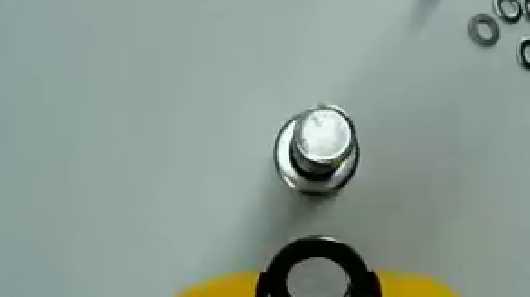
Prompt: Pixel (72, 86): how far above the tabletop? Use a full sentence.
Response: Measured up from the tabletop, pixel (72, 86) is at 0 mm.

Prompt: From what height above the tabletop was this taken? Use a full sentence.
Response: The lens's height over the tabletop is 180 mm.

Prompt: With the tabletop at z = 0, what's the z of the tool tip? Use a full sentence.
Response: The tool tip's height over the tabletop is 48 mm.

